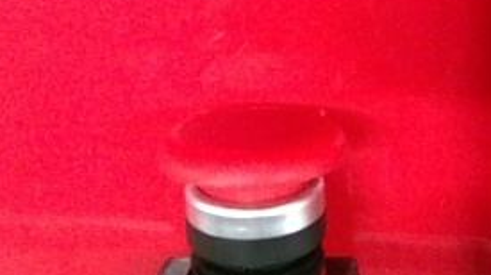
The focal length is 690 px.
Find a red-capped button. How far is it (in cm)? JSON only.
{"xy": [250, 152], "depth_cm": 13.9}
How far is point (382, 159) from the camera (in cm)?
16.6
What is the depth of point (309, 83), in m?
0.161
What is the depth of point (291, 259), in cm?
14.0
